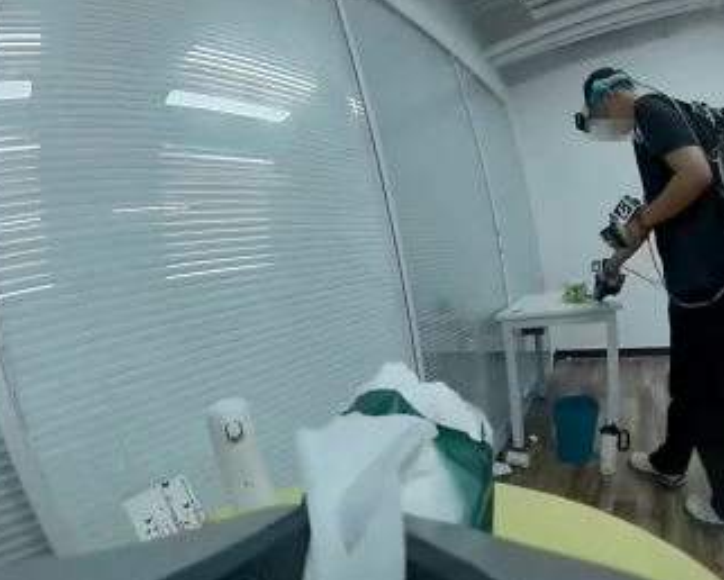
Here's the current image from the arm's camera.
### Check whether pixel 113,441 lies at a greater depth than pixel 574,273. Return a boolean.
false

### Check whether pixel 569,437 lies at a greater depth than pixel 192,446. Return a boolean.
true

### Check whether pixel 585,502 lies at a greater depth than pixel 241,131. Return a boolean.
true

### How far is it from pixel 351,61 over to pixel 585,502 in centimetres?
about 182.9 cm

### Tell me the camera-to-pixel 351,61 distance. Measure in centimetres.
about 112.6 cm

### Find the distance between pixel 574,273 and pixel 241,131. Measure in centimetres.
about 253.1 cm

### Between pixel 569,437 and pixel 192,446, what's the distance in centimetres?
about 151.4 cm

